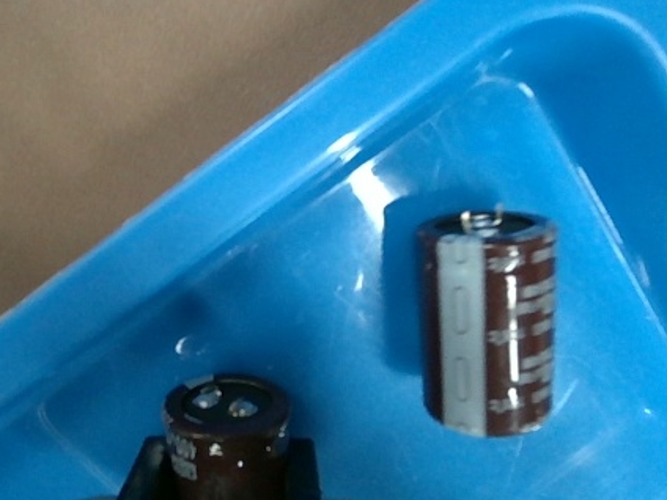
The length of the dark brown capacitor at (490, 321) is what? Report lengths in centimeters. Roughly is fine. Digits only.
5
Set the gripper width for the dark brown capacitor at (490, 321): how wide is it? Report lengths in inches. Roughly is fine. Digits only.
1
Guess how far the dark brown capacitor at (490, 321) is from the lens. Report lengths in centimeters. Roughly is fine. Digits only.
12
